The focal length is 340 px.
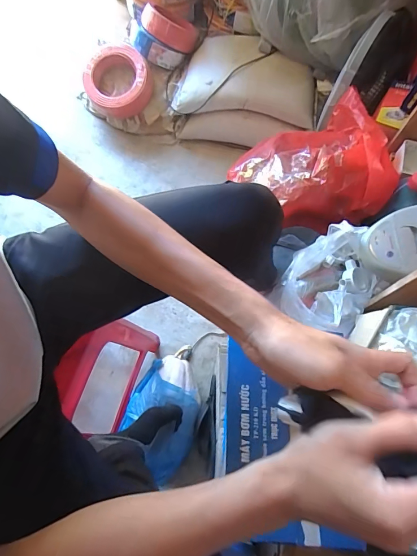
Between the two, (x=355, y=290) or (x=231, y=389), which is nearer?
(x=231, y=389)

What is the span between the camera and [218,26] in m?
1.361

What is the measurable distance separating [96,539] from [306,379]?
0.700ft

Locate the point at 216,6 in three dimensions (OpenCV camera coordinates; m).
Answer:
(0.032, -1.071, 1.349)

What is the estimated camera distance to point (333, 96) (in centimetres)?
104.6

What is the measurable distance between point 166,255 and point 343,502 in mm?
239

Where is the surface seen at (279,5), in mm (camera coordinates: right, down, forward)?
(232, -891, 1117)

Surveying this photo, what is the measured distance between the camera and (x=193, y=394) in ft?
2.866

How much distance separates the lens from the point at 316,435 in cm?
26.2

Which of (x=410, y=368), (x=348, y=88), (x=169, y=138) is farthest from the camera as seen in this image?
(x=169, y=138)

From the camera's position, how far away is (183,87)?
125.4cm

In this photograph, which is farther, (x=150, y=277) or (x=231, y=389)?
(x=231, y=389)

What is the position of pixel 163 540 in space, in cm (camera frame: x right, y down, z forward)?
(-3.5, 20.4, 26.5)

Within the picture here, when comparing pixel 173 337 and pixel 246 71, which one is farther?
pixel 246 71

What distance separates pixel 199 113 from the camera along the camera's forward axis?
4.188ft

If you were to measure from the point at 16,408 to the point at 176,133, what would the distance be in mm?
1184

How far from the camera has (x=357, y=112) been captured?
97.8cm

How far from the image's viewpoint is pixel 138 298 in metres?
0.483

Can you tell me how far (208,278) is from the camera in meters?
0.320

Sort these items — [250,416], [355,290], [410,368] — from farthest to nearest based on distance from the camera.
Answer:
[355,290]
[250,416]
[410,368]

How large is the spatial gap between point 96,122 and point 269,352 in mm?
1428

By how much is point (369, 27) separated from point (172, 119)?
2.273 feet

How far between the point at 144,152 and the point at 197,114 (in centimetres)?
26.5
